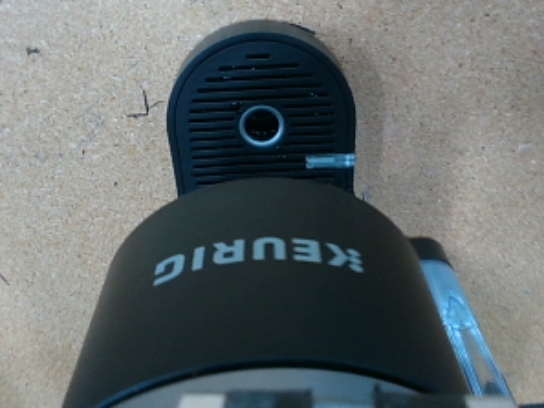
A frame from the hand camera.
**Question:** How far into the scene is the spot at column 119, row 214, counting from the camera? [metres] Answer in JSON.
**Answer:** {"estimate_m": 0.421}

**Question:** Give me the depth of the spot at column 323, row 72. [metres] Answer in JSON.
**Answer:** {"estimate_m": 0.334}

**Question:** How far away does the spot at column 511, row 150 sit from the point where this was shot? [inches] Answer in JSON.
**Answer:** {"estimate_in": 15.8}

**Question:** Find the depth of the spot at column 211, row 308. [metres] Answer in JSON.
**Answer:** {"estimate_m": 0.133}

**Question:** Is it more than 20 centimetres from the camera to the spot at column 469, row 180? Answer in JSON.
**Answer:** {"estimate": true}

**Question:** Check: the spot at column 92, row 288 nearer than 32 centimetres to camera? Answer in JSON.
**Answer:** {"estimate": false}

